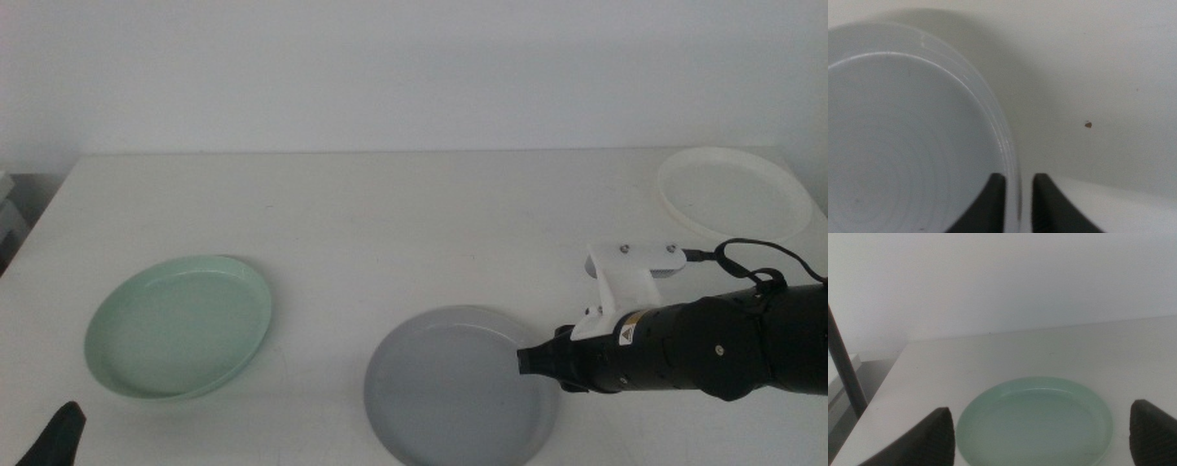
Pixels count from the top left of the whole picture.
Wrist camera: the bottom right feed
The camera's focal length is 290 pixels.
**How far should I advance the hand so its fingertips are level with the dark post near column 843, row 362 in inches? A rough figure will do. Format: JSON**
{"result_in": 11}

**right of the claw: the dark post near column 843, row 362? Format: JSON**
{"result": false}

